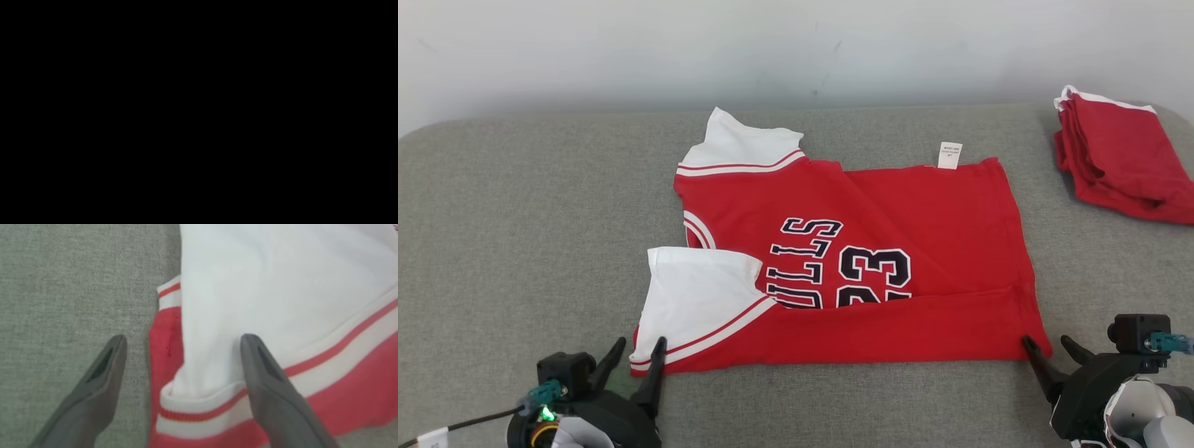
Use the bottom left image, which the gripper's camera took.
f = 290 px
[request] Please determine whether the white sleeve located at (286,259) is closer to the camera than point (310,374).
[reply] No.
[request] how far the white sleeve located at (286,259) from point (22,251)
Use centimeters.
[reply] Looks like 12.5cm.
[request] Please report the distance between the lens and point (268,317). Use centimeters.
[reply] 12.8cm or so.
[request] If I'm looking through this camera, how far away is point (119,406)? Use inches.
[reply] 4.0in from the camera.
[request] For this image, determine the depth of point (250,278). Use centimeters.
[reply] I'd say 13.4cm.
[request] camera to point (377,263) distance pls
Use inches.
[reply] Approximately 6.0in.
